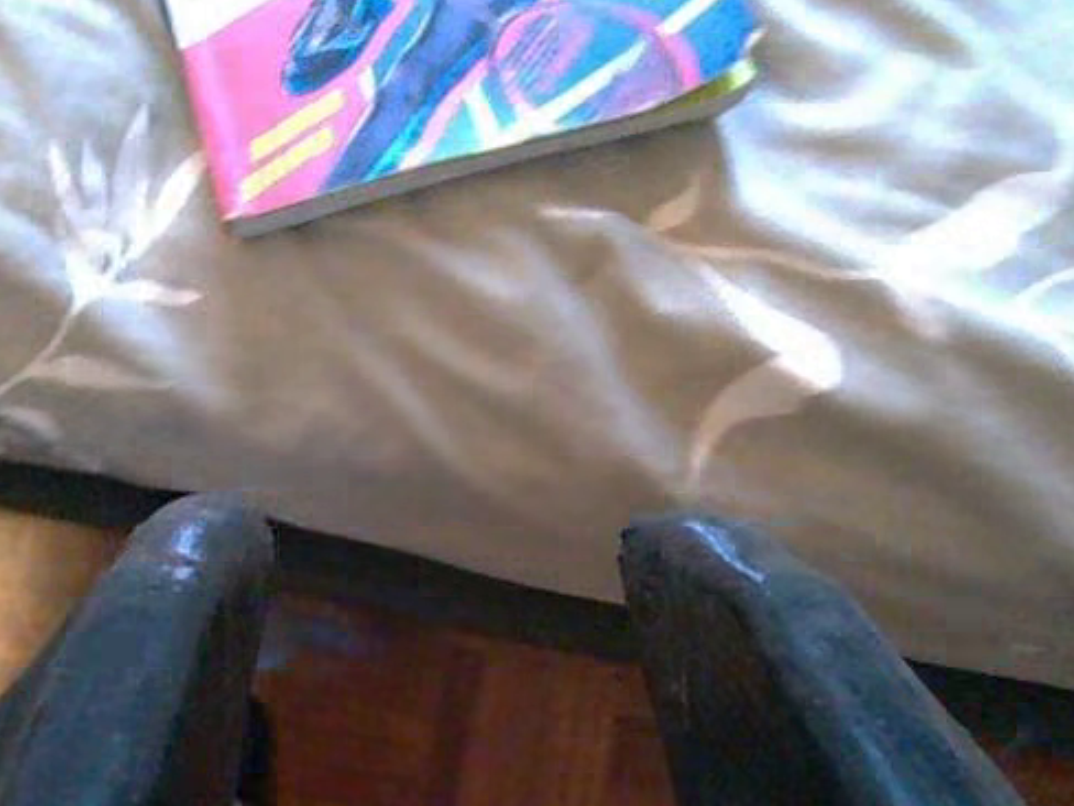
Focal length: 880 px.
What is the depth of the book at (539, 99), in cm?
23.7
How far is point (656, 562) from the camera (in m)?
0.09
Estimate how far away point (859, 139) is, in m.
0.25
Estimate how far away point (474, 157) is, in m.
0.23
